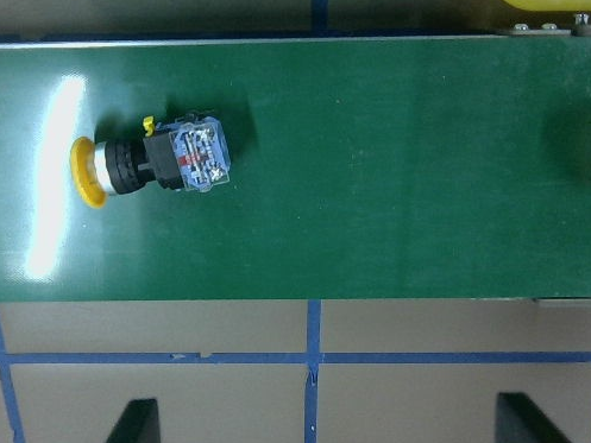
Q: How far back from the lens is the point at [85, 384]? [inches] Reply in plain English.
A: From the lens, the point at [85, 384] is about 17.5 inches away.
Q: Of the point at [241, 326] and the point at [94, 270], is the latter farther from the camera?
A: no
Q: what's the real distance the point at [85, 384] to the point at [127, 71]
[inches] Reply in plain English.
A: The distance from the point at [85, 384] to the point at [127, 71] is 10.8 inches.
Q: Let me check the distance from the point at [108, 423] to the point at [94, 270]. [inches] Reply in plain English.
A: The straight-line distance between the point at [108, 423] and the point at [94, 270] is 7.6 inches.
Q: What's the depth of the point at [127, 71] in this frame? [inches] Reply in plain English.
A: The camera is separated from the point at [127, 71] by 11.3 inches.
